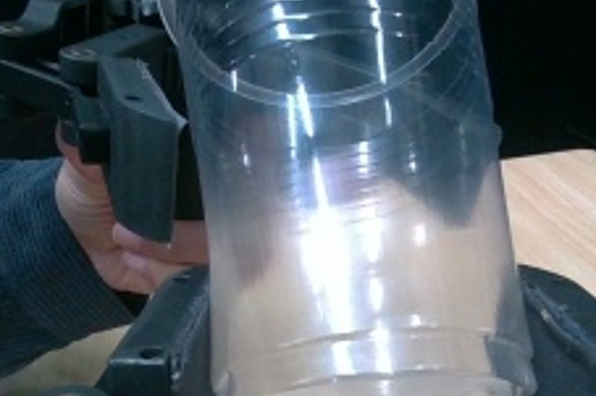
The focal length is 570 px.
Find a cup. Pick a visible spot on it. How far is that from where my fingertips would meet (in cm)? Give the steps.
Where the fingertips would meet: at (351, 315), depth ≈ 11.2 cm
Cup: at (371, 342), depth ≈ 7.4 cm
Ahead = object depth - fingertip depth = 7.4 - 11.2 = -3.8 cm
Right of the fingertips ≈ 0.0 cm
Down from the fingertips ≈ 0.1 cm
Total distance = √(ahead² + right² + down²) = √((-3.8)² + 0.0² + 0.1²) = 3.8 cm
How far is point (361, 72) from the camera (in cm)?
7.9
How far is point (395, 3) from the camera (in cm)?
8.0
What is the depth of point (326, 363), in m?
0.074
